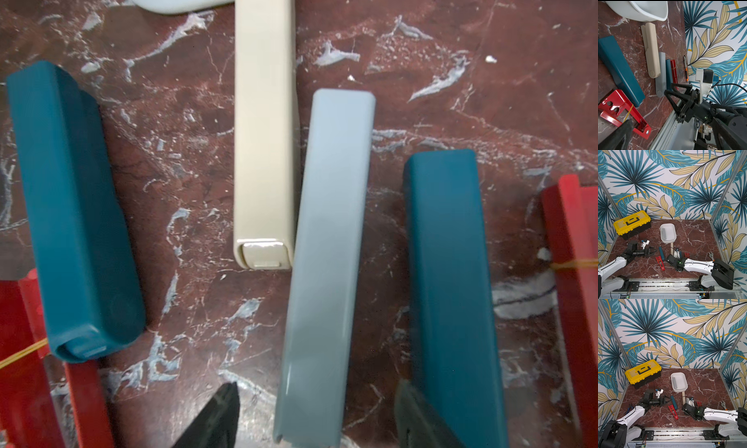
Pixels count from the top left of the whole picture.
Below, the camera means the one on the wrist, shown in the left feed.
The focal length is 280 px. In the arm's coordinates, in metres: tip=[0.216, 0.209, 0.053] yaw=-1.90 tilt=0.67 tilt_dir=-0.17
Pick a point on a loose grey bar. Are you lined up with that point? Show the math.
Loose grey bar: pixel (324, 275)
Spot straight below the gripper: (321, 386)
Offset right in the image ≈ 0.002 m
Offset up in the image ≈ 0.041 m
Image right, in the arm's axes = (cos(yaw), sin(yaw)) = (cos(-1.90), sin(-1.90)) = (-0.323, -0.946)
Image up, in the arm's axes = (-sin(yaw), cos(yaw)) = (0.946, -0.323)
Move = offset right × image right + offset up × image up = 0.002 × (-0.323, -0.946) + 0.041 × (0.946, -0.323) = (0.038, -0.015) m
Goal = tip + move = (0.216, 0.209) + (0.038, -0.015) = (0.254, 0.194) m
Distance to move = √(0.038² + (-0.015)²) = 0.041 m
Lined up (within 0.02 m)? 0.041 ≥ 0.02, so no
